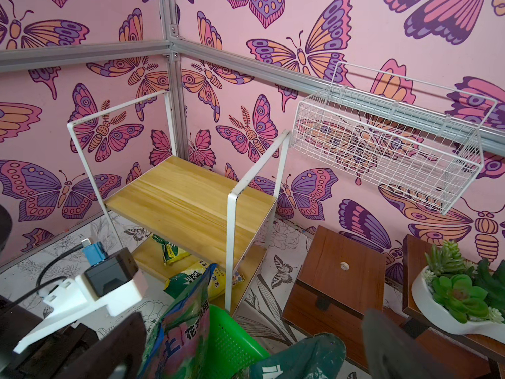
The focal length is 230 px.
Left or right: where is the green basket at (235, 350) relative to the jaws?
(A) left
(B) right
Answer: (A) left
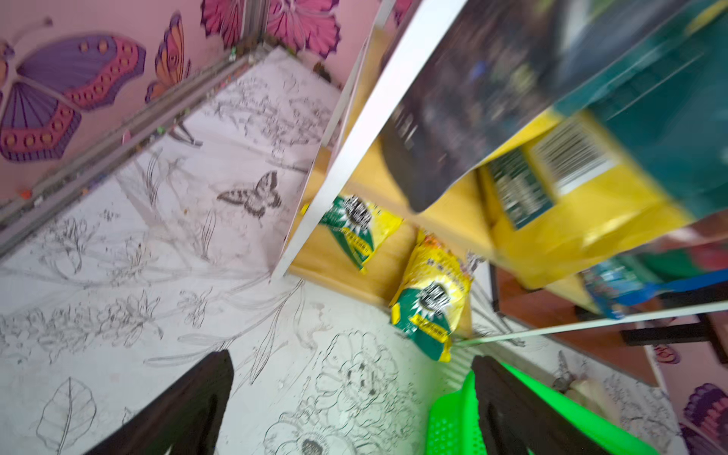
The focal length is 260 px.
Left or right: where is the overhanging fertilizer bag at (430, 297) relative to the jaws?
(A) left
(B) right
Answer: (B) right
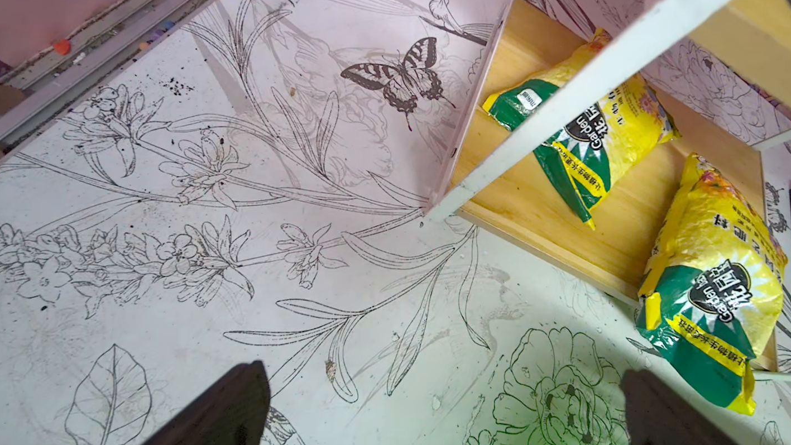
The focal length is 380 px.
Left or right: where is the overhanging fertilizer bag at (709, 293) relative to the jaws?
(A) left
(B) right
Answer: (B) right
